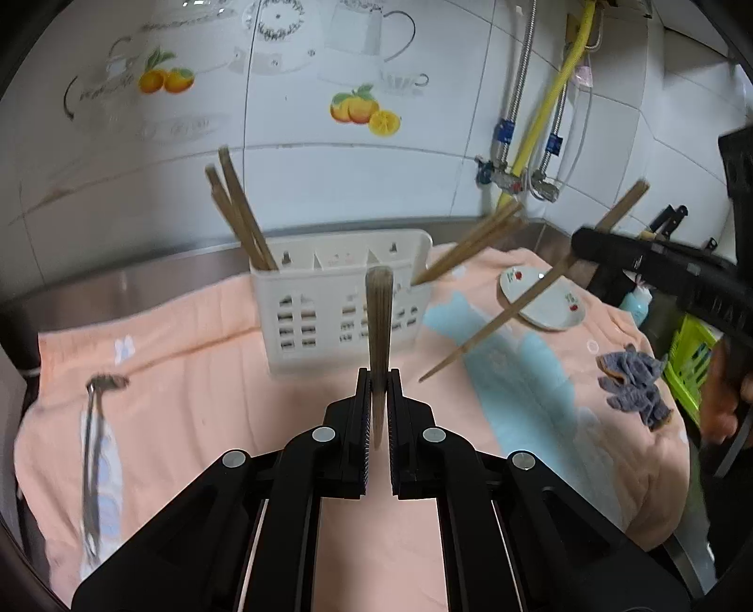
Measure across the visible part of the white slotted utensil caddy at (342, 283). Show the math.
True size ≈ 14.5 cm
Opposite edges: (339, 233), (347, 364)
Size in the image = √((347 − 339)² + (364 − 233)²) = 131 px
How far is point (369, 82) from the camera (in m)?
0.274
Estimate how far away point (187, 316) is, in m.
0.292
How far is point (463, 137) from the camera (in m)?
0.385
